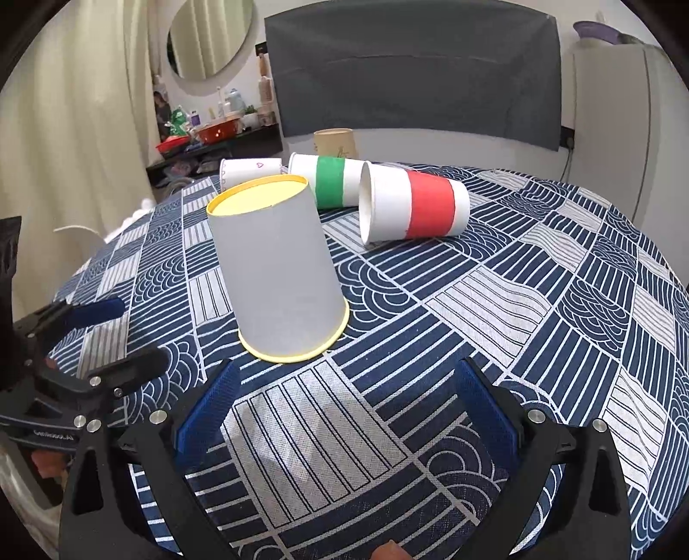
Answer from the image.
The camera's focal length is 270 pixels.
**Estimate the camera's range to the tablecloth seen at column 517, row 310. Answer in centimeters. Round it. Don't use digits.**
Sixteen centimetres.

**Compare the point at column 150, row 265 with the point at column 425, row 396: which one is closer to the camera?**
The point at column 425, row 396.

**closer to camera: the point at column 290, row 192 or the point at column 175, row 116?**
The point at column 290, row 192.

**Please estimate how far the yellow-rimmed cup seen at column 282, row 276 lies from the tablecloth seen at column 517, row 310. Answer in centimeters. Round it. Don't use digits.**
Sixteen centimetres.

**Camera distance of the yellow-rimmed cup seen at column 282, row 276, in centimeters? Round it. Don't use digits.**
Twelve centimetres.

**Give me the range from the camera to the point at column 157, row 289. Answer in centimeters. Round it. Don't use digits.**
Twenty-two centimetres.

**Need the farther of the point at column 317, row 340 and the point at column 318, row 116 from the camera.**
The point at column 318, row 116.

